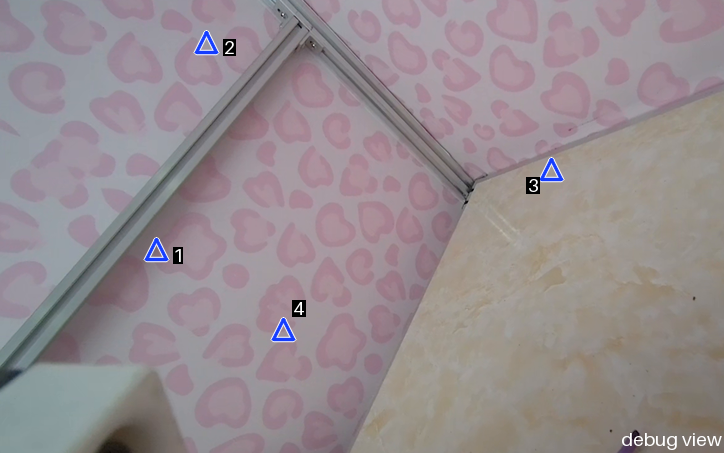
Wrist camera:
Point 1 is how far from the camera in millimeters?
627
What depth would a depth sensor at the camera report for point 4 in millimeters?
678
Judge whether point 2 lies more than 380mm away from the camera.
yes
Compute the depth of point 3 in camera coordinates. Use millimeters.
588
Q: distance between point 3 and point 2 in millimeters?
547
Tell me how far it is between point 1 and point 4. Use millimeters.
202
